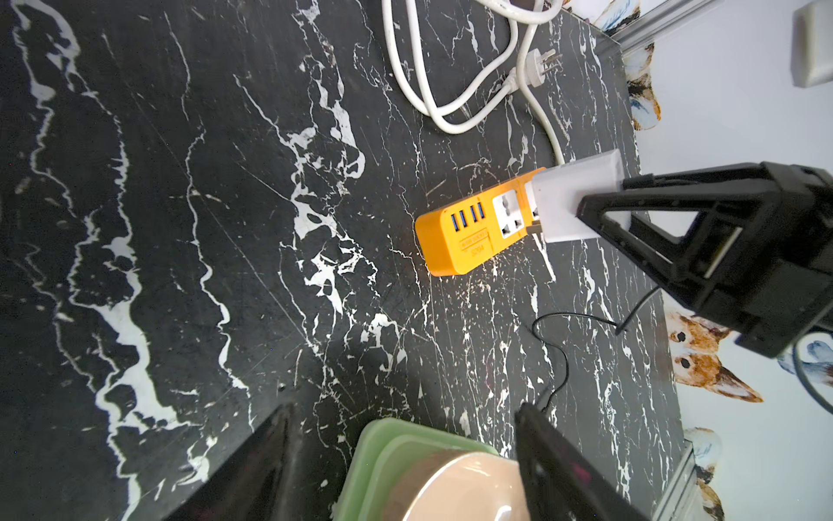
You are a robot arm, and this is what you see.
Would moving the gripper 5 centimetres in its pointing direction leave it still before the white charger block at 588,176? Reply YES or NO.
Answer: YES
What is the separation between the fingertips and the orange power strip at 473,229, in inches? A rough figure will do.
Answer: 6 inches
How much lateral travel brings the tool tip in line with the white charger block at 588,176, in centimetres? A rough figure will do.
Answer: 12 centimetres right
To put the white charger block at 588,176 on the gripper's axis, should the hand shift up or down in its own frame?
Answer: up
